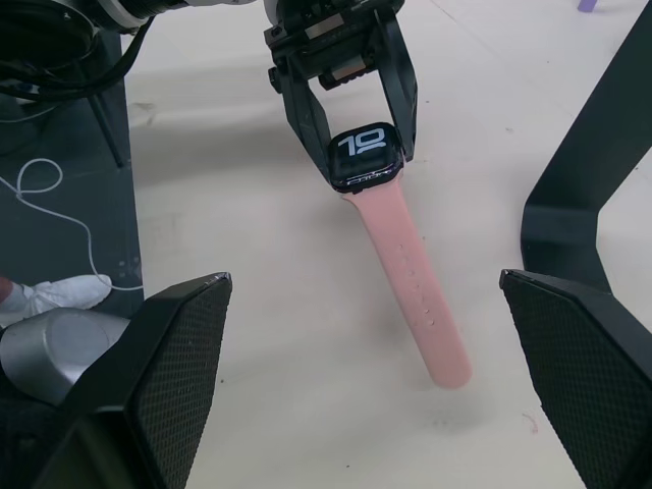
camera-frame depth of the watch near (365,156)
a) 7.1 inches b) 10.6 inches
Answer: a) 7.1 inches
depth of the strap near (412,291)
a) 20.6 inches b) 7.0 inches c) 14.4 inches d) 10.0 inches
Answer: b) 7.0 inches
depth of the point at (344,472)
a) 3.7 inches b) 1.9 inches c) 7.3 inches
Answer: c) 7.3 inches
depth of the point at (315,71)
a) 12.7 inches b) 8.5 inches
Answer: b) 8.5 inches
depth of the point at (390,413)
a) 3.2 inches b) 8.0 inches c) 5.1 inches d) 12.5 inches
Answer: b) 8.0 inches
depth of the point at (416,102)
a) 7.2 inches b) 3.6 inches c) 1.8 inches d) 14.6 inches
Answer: a) 7.2 inches
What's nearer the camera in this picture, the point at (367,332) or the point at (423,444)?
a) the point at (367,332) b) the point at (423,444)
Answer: b) the point at (423,444)
